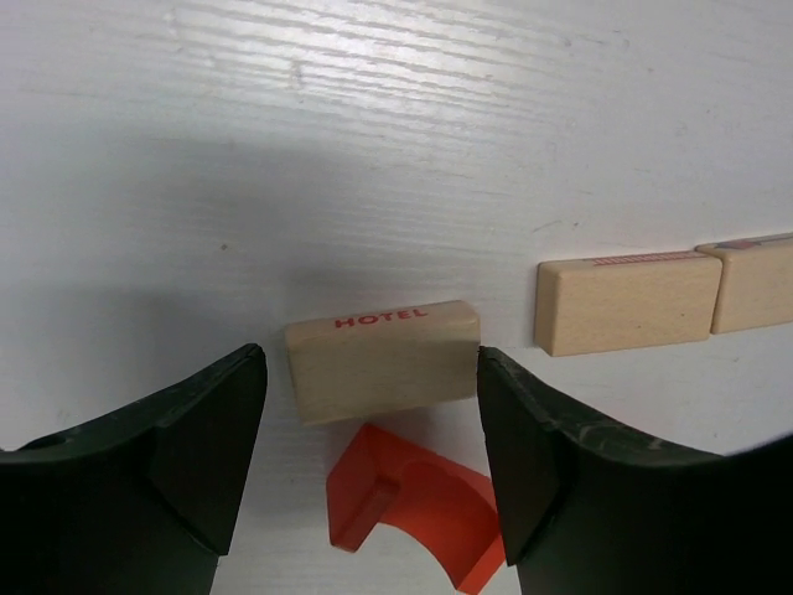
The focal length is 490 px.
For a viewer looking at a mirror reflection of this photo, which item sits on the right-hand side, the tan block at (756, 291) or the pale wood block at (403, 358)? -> the pale wood block
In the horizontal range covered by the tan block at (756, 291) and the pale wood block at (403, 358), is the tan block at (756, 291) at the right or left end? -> right
